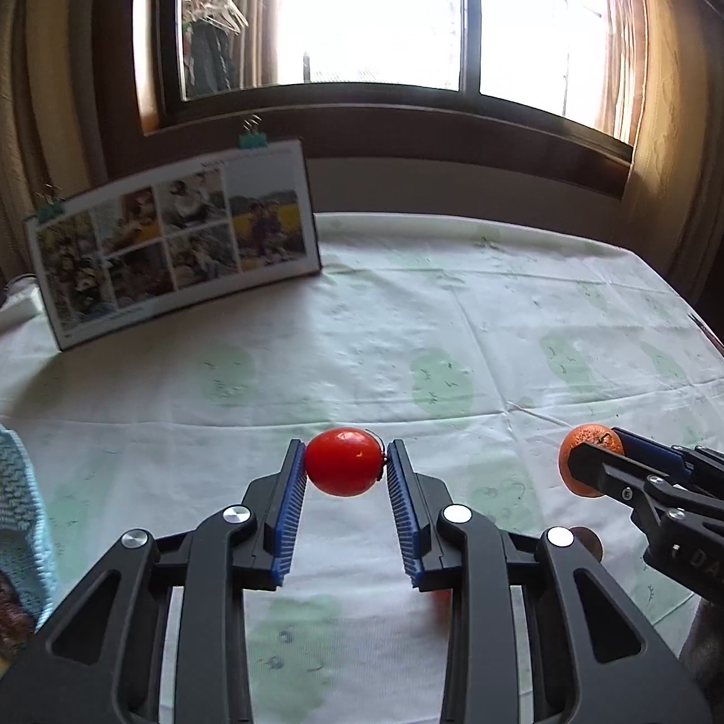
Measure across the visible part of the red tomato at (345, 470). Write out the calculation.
Physical size ~ 2.4 cm
Endpoints: (345, 427), (345, 497)
Size in the image = 497 - 427 = 70 px
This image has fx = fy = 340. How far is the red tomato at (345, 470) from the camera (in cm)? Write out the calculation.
Depth = focal length * physical size / size in the image = 340 * 2.4 / 70 = 11.7 cm
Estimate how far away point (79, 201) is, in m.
0.220
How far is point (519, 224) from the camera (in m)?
0.673
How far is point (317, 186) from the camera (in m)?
0.623
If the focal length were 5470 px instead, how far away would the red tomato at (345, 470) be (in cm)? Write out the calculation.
Depth = focal length * physical size / size in the image = 5470 * 2.4 / 70 = 187.5 cm
